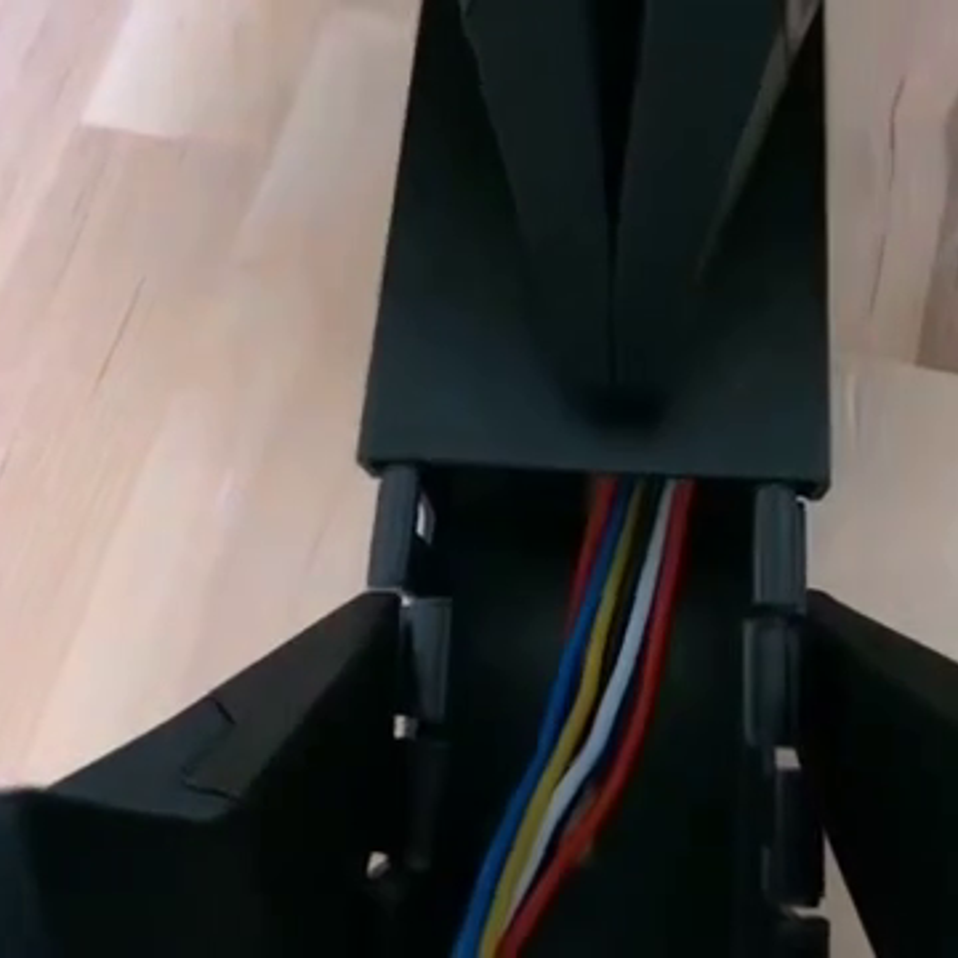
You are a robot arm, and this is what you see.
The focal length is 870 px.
Question: How far from the camera would you say the duct at (x=485, y=387) is? [inches] No need to be exact. Digits only.
Answer: 4

Question: I want to point straight at the duct at (x=485, y=387). In my camera view, up or down?
Answer: up

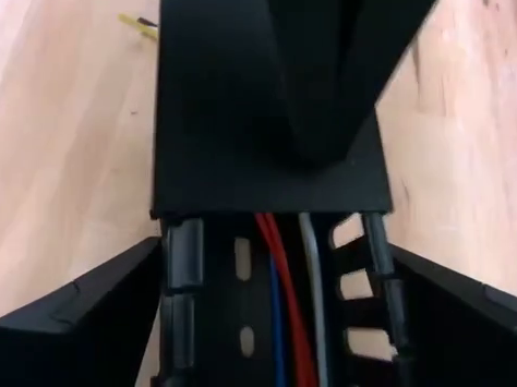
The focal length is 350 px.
Question: How far from the camera would you say the flat black cover at (x=256, y=180) is? [inches] No need to be exact. Digits only.
Answer: 3

Question: I want to point straight at the flat black cover at (x=256, y=180). In my camera view, up or down?
Answer: up

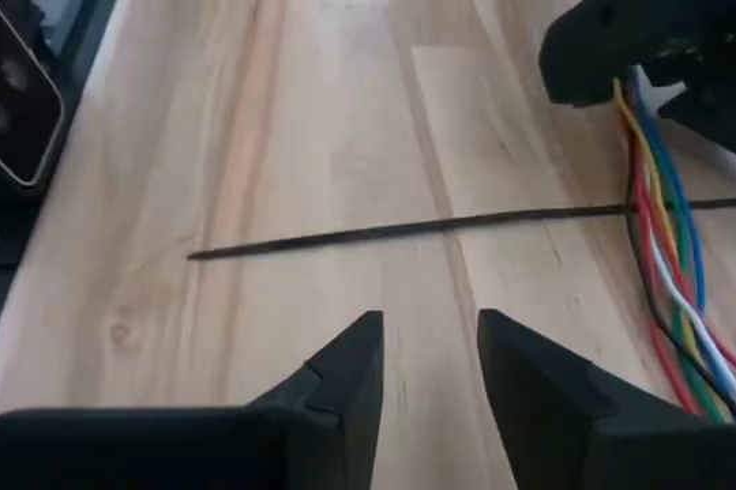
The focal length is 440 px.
Question: How far from the camera would you say the ziptie strap at (x=404, y=229) is? [inches] No need to be exact. Digits only.
Answer: 6

